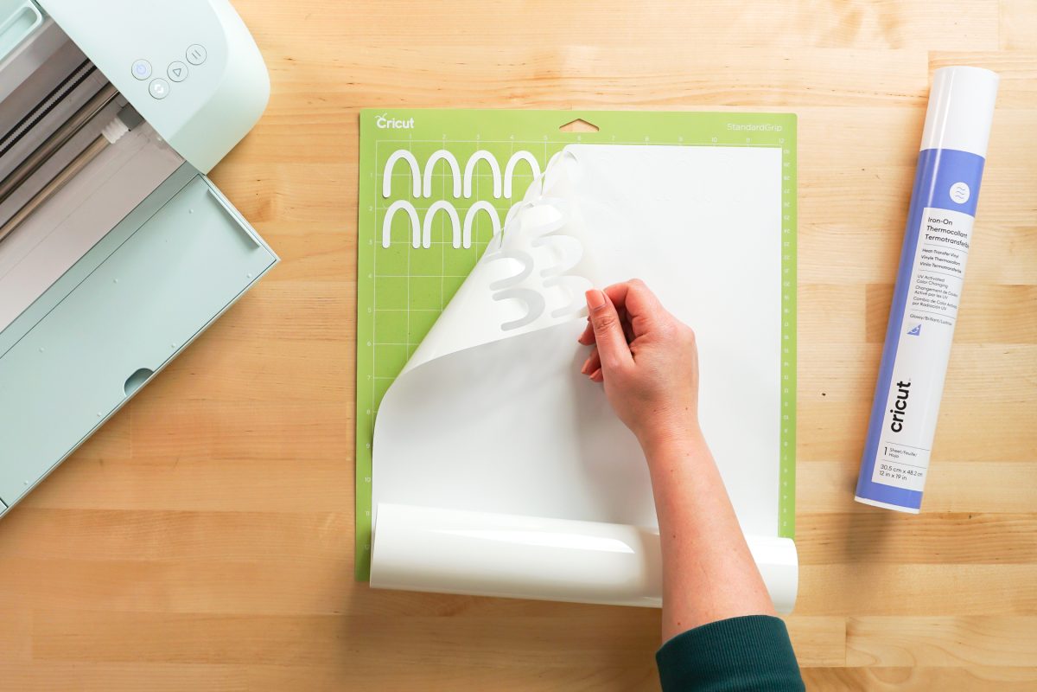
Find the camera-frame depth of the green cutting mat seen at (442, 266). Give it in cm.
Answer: About 67.6 centimeters.
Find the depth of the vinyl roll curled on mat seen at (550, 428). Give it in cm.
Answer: About 66.5 centimeters.
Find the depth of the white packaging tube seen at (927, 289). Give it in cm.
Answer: About 65.1 centimeters.
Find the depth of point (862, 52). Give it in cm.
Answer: About 68.1 centimeters.
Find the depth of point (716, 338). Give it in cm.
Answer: About 67.4 centimeters.
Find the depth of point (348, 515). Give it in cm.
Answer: About 66.9 centimeters.
